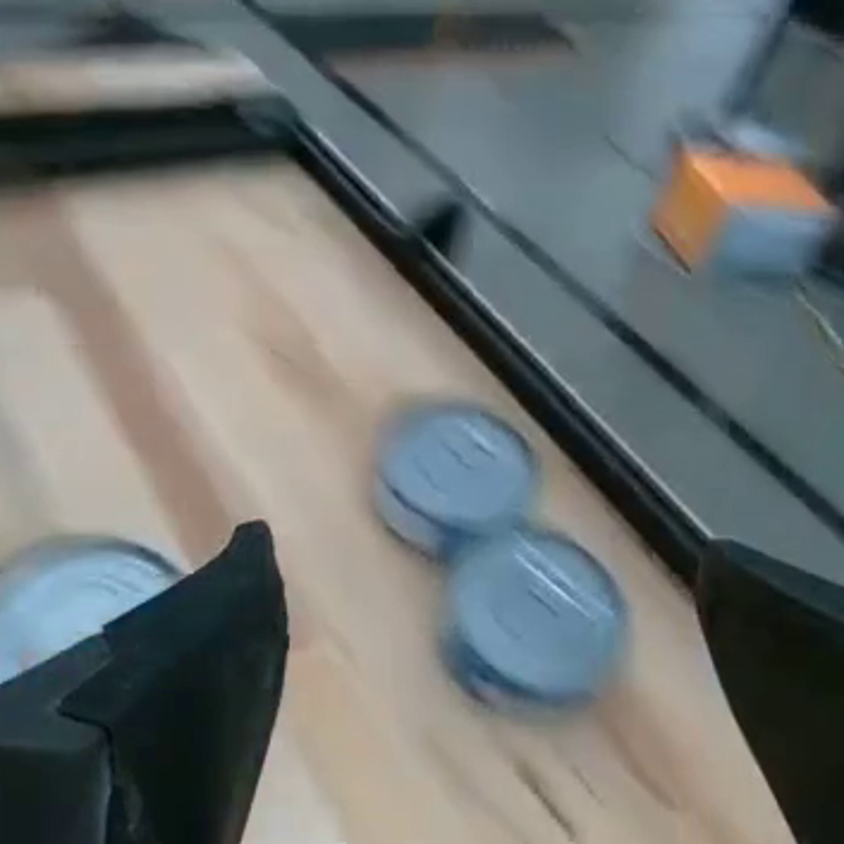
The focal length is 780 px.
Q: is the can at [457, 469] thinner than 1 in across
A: No.
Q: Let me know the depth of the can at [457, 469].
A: It's about 15.7 in away.
